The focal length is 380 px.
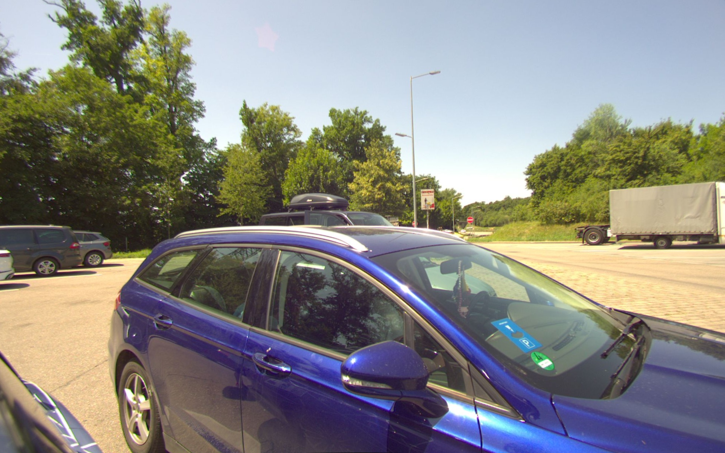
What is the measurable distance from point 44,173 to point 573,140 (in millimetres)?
54577

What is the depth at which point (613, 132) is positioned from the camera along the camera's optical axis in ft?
136

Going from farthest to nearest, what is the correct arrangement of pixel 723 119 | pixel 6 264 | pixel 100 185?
pixel 723 119 → pixel 100 185 → pixel 6 264

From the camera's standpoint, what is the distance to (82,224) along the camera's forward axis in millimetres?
26421

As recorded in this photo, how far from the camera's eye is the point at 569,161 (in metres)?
45.1

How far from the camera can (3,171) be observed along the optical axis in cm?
2087

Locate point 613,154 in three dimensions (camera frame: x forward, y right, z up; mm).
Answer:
(37372, 25424, 6773)

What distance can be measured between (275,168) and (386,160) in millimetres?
28329

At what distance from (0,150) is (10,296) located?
662 inches

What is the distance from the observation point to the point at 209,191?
121 feet

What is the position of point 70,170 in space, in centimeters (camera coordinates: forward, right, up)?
(2367, -1801, 335)

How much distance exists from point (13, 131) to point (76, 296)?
20240 millimetres

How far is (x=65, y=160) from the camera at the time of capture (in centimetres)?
2666

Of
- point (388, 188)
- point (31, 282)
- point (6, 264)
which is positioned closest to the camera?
point (6, 264)

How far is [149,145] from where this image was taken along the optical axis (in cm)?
2845

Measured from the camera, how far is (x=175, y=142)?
114 feet

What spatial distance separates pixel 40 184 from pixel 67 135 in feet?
12.6

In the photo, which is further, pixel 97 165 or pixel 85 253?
pixel 97 165

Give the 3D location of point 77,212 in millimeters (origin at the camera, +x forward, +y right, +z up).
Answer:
(25163, -18632, 806)

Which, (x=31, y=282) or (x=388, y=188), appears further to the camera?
(x=388, y=188)

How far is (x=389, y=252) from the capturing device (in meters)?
2.51

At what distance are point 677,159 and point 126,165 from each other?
50.6 metres

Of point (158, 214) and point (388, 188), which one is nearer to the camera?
point (388, 188)
